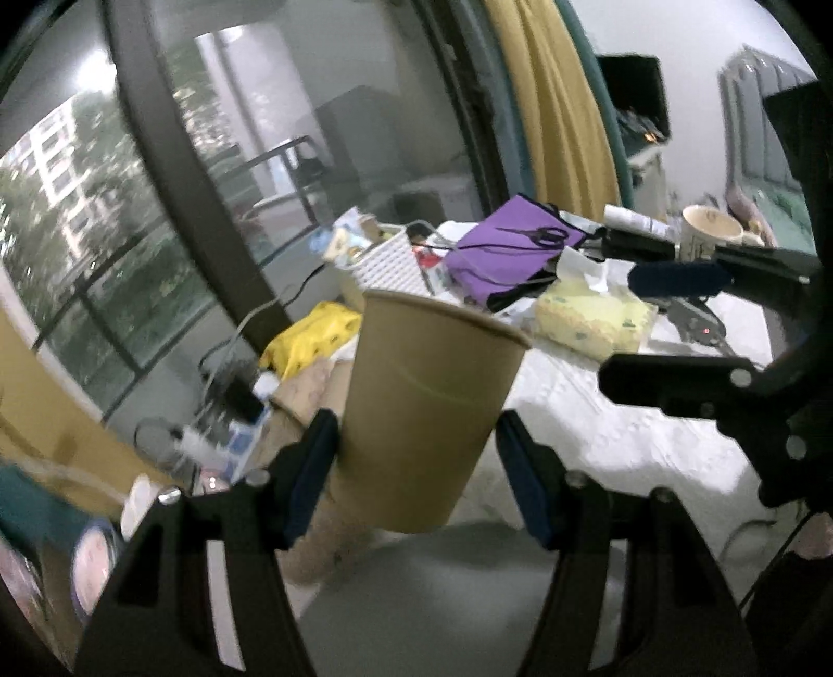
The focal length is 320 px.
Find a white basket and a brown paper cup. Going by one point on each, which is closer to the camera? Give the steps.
White basket: at (389, 266), depth ≈ 40.7 cm
Brown paper cup: at (435, 367), depth ≈ 9.0 cm
Comparison: 9.0 < 40.7
Closer: brown paper cup
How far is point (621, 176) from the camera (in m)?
0.782
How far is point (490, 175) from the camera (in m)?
0.938
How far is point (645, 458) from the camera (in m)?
0.201
